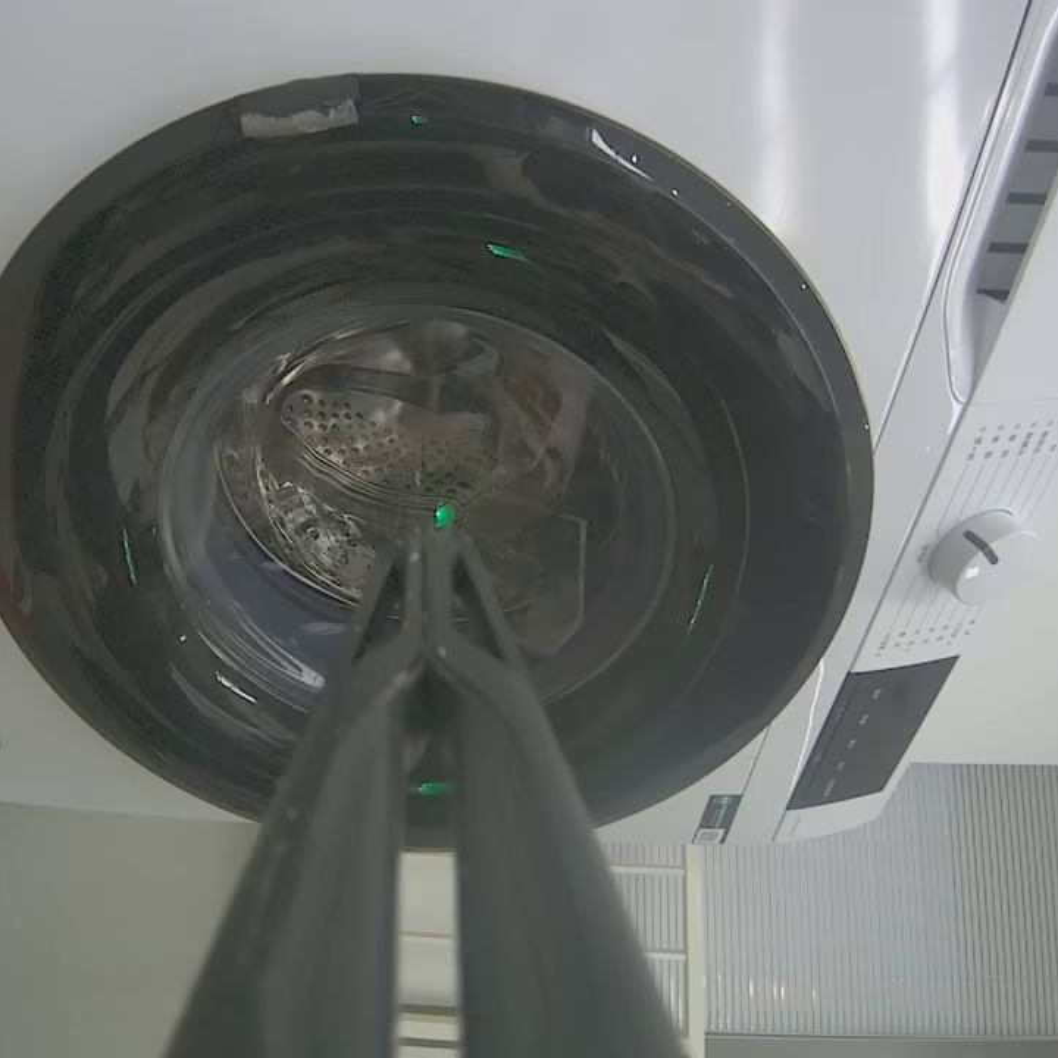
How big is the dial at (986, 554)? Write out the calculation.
Real span: about 5.7 cm
Edges: (954, 594), (1016, 519)
Span in the image = sqrt((1016 - 954)^2 + (594 - 519)^2) = 97 px
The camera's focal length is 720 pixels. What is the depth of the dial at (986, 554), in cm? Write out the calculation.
Depth = focal length * real span / span in the image = 720 * 5.7 / 97 = 42.3 cm
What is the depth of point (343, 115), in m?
0.28
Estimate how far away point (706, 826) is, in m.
0.60
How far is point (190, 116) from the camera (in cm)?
29.1
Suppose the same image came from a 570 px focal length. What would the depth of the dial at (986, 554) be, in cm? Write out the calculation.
Depth = focal length * real span / span in the image = 570 * 5.7 / 97 = 33.5 cm
